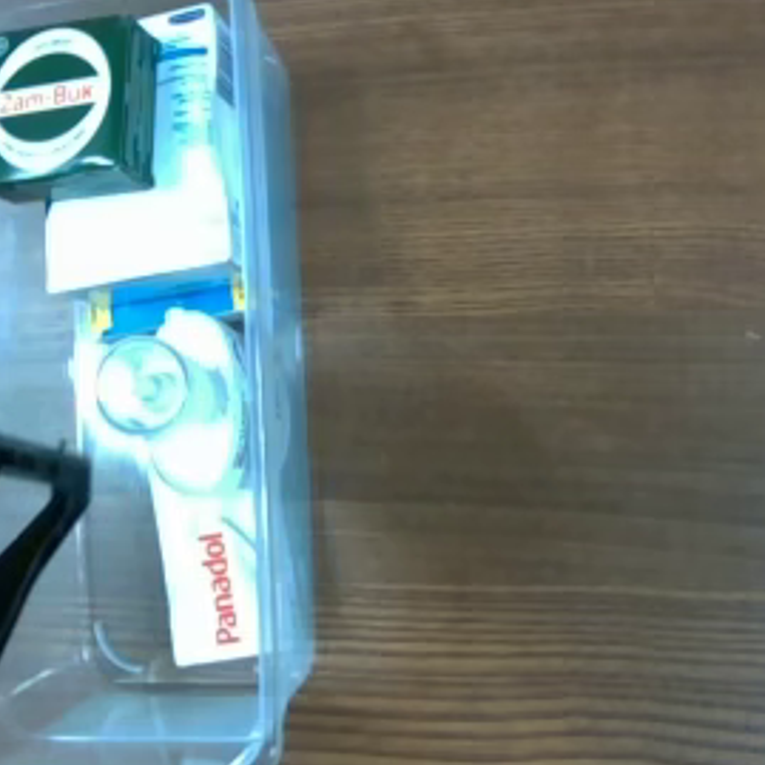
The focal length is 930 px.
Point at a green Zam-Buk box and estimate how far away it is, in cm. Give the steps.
Location: (69, 81)
Edges: (68, 24), (68, 197)
Apparent span = 197 - 24 = 173 px
Physical span: about 6.5 cm
Distance = focal length * physical span / apparent span = 930 * 6.5 / 173 = 34.9 cm
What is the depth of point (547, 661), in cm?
39.6
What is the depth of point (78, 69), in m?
0.344
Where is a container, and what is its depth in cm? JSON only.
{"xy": [106, 720], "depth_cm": 37.9}
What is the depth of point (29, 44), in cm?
35.3
